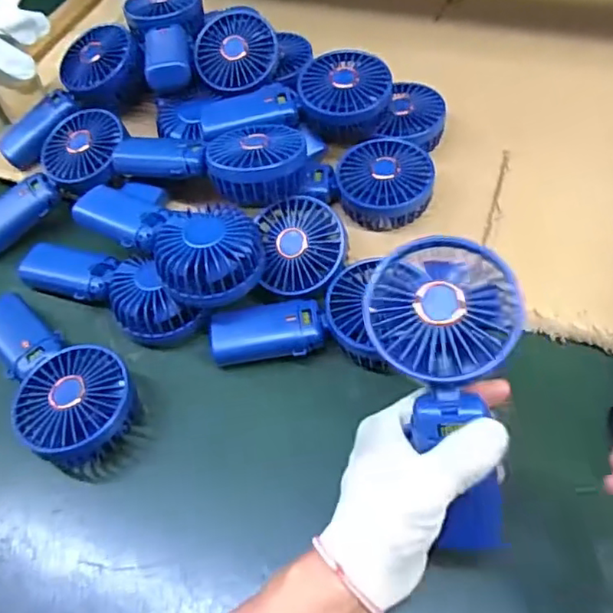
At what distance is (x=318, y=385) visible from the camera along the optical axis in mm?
493

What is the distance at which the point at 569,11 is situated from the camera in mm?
747

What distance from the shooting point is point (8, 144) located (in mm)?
587

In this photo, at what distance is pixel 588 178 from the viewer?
56.3 centimetres

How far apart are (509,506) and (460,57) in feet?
1.76

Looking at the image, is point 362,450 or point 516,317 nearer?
point 516,317

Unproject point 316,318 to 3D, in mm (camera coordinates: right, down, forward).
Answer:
(7, 8, 477)

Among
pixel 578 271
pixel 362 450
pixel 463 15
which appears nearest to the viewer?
pixel 362 450

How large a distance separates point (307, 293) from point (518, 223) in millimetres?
208

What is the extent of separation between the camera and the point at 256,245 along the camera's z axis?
0.47 m

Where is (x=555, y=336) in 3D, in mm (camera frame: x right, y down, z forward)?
(201, 22, 488)

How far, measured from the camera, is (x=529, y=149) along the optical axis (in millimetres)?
600

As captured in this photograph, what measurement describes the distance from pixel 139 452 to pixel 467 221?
1.140 ft

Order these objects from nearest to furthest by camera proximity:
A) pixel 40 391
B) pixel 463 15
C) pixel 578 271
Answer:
pixel 40 391 < pixel 578 271 < pixel 463 15

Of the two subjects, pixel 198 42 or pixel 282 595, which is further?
pixel 198 42

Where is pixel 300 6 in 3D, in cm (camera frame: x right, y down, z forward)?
(-0.7, -40.2, 74.6)

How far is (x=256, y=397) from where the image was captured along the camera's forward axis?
50.0 cm

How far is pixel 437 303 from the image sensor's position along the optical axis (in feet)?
1.11

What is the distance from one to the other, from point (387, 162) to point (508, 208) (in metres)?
0.12

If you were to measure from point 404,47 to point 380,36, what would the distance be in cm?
3.6

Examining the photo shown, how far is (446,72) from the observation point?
709mm

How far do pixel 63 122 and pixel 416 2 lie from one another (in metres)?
0.49

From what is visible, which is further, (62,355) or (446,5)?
(446,5)
